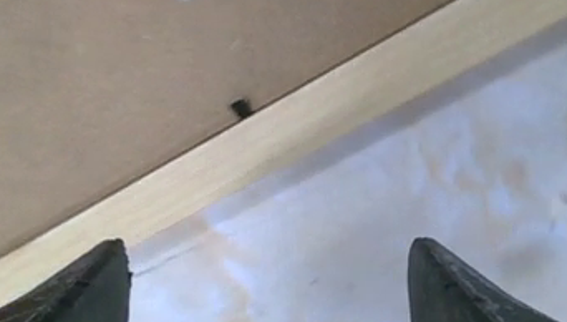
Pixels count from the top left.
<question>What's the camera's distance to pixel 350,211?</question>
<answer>I'd say 198 millimetres.</answer>
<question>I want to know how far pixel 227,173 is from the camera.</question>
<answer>Around 196 millimetres.</answer>
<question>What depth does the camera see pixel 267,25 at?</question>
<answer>Somewhere near 185 millimetres.</answer>
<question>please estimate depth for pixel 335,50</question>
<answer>It's 183 millimetres away.</answer>
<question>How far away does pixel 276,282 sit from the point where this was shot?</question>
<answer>Somewhere near 209 millimetres.</answer>
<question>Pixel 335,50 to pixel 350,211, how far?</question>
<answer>The distance is about 45 millimetres.</answer>
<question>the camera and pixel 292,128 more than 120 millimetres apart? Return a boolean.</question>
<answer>True</answer>
